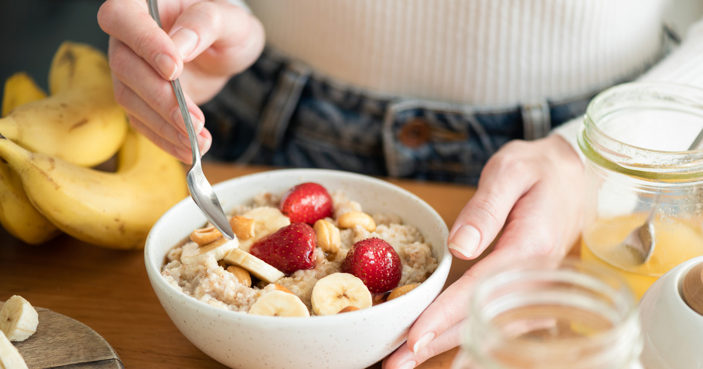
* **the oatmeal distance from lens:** 41.9 centimetres.
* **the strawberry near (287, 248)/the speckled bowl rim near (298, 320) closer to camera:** The speckled bowl rim.
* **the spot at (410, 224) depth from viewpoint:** 47.6 centimetres.
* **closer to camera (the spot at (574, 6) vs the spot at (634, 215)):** The spot at (634, 215).
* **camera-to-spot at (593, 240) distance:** 46.3 centimetres.
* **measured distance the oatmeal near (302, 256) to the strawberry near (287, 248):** 0.9 centimetres.
